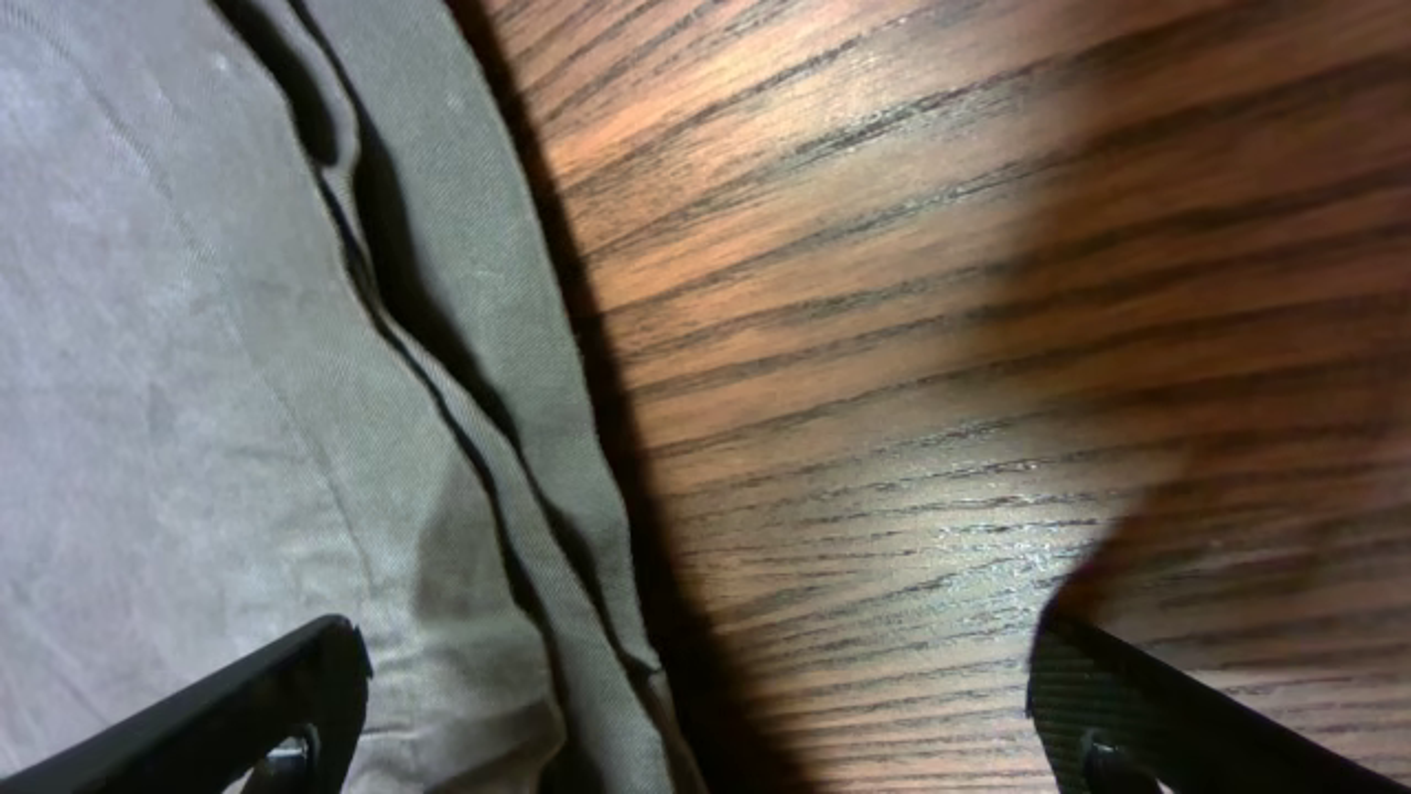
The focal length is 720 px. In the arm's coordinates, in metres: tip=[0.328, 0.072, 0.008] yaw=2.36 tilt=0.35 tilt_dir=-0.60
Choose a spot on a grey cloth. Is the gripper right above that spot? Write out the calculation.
Grey cloth: at (300, 451)
Spot straight below the gripper: (742, 561)
Offset right in the image ≈ -0.086 m
Offset up in the image ≈ 0.004 m
Image right, in the arm's axes = (cos(yaw), sin(yaw)) = (cos(2.36), sin(2.36)) = (-0.710, 0.704)
Image up, in the arm's axes = (-sin(yaw), cos(yaw)) = (-0.704, -0.710)
Move = offset right × image right + offset up × image up = -0.086 × (-0.710, 0.704) + 0.004 × (-0.704, -0.710) = (0.058, -0.063) m
Goal = tip + move = (0.328, 0.072) + (0.058, -0.063) = (0.386, 0.009) m
Length of the move = √(0.058² + (-0.063)²) = 0.086 m
Lined up (within 0.02 m)? 0.086 ≥ 0.02, so no
